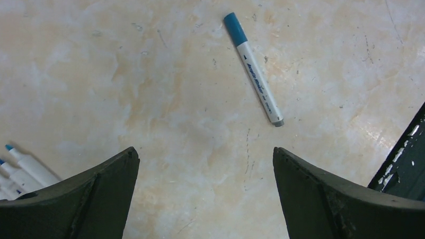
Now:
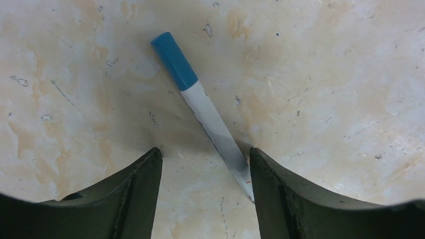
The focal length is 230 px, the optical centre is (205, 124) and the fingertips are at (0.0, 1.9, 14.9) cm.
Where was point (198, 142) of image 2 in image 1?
[239, 84]
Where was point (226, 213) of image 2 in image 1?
[250, 143]
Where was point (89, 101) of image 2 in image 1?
[177, 46]
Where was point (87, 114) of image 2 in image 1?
[173, 55]
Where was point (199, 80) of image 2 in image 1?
[247, 41]
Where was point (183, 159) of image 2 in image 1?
[227, 95]
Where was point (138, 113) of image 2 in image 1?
[206, 59]
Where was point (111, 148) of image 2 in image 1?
[182, 80]
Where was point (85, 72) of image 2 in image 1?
[180, 28]
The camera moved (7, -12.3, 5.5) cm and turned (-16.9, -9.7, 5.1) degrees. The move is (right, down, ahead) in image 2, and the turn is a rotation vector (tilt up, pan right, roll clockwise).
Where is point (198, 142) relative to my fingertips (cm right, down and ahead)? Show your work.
Match in image 1: (239, 84)
Lens distortion: small
Without the rotation = (239, 84) rotated by (16.9, 9.7, -5.1) degrees = (279, -1)
Disparity in y = -1 - 142 = -143 px
Pixels from centre = -1 - 124 = -125 px
Depth = (focal length * move down - pixels from centre * move ahead) / disparity = (230 * (-12.3) - (-125) * 5.5) / (-143) = (-2829 - (-687.5)) / (-143) = -2141.5 / (-143) = 15.0 cm
Right of the camera = (x - centre x) * depth / focal length = (198 - 205) * 15.0 / 230 = -0.5 cm
Down from the camera = (y - centre y) * depth / focal length = (142 - 124) * 15.0 / 230 = 1.2 cm
From the fingertips = (right, down, depth) - fingertips = (-0.5, 1.2, 15.0) - (0.0, 1.9, 14.9) = (-0.5, -0.7, 0.1) cm
Between the fingers? maybe
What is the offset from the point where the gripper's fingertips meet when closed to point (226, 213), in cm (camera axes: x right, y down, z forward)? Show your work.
Match in image 1: (250, 143)
Lens distortion: small
Without the rotation = (250, 143) rotated by (16.9, 9.7, -5.1) degrees = (292, 67)
Disparity in y = 67 - 213 = -146 px
Pixels from centre = 67 - 124 = -57 px
Depth = (focal length * move down - pixels from centre * move ahead) / disparity = (230 * (-12.3) - (-57) * 5.5) / (-146) = (-2829 - (-313.5)) / (-146) = -2515.5 / (-146) = 17.2 cm
Right of the camera = (x - centre x) * depth / focal length = (226 - 205) * 17.2 / 230 = 1.6 cm
Down from the camera = (y - centre y) * depth / focal length = (213 - 124) * 17.2 / 230 = 6.7 cm
From the fingertips = (right, down, depth) - fingertips = (1.6, 6.7, 17.2) - (0.0, 1.9, 14.9) = (1.6, 4.8, 2.3) cm
Between the fingers? no
